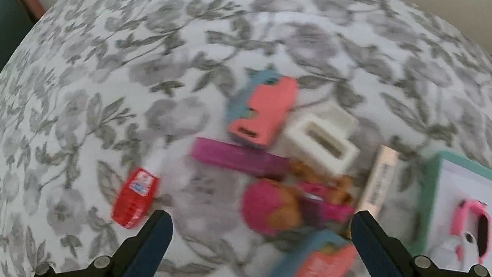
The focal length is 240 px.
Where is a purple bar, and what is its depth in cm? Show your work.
Position in the image: (238, 159)
Edge pixels: (191, 149), (289, 169)
Span in the image = √((289 - 191)² + (169 - 149)²) = 100 px
Actual span ≈ 8.3 cm
Distance from the camera = focal length · actual span / span in the image = 240 · 8.3 / 100 = 19.9 cm
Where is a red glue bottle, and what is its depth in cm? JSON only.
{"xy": [134, 197], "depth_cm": 17.1}
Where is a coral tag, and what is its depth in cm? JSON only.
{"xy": [311, 276], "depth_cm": 14.4}
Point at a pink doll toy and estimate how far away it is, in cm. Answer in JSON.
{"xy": [281, 205], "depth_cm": 14.9}
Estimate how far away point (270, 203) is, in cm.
15.0
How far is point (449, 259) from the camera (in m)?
0.148
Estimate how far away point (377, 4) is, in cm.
26.9
